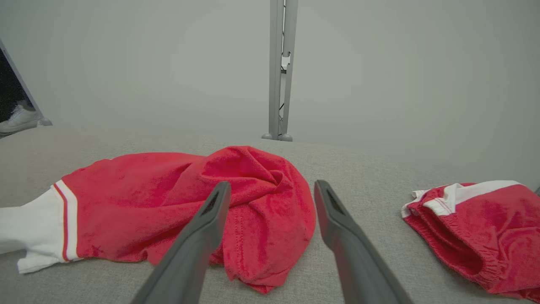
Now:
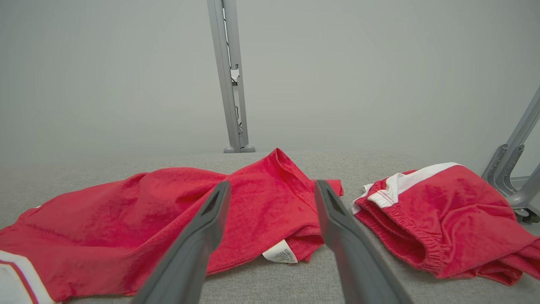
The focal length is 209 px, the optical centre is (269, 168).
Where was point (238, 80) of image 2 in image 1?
[287, 67]
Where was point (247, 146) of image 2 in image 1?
[285, 135]
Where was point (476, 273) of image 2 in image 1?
[526, 295]
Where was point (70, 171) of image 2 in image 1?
[128, 137]
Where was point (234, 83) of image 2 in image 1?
[283, 71]
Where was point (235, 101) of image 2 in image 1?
[281, 89]
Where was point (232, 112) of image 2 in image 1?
[276, 99]
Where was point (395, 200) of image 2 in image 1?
[453, 210]
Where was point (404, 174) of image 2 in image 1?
[462, 185]
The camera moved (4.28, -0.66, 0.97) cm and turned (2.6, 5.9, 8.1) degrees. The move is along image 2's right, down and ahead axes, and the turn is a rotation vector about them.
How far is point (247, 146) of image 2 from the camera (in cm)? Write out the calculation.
In image 1: (285, 135)
Lens distortion: small
Without the rotation = (285, 135) rotated by (-2.6, -5.9, -8.1) degrees = (259, 144)
Parallax in x = 259 - 247 = 12 px
Pixels from centre = 259 - 269 = -10 px
Depth = (focal length * move right - pixels from centre * move ahead) / parallax = (209 * 4.28 - (-10) * 0.97) / 12 = (894.52 - (-9.7)) / 12 = 904.22 / 12 = 75.4 cm
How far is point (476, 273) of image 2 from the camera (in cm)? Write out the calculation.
In image 1: (526, 295)
Lens distortion: too large to triangulate
Estimated depth ~ 19.4 cm
